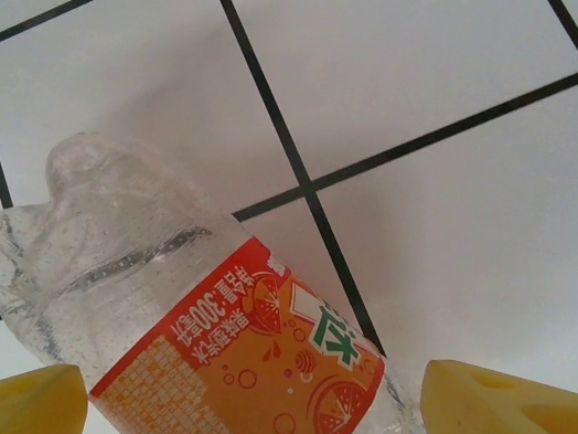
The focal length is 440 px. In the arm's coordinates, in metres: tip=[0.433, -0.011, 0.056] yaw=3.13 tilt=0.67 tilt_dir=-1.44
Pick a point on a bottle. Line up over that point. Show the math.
Bottle: pixel (235, 380)
Where the gripper would land: (253, 386)
Error right in the picture ≈ -0.003 m
Error up in the picture ≈ 0.001 m
Picture right, in the arm's axes = (cos(yaw), sin(yaw)) = (cos(3.13), sin(3.13)) = (-1.000, 0.012)
Picture up, in the arm's axes = (-sin(yaw), cos(yaw)) = (-0.012, -1.000)
Move = error right × picture right + error up × picture up = -0.003 × (-1.000, 0.012) + 0.001 × (-0.012, -1.000) = (0.003, -0.001) m
New position = tip + move = (0.433, -0.011) + (0.003, -0.001) = (0.436, -0.012) m
Distance to move = √(0.003² + (-0.001)²) = 0.003 m
Lined up already (within 0.02 m)? 0.003 < 0.02, so yes
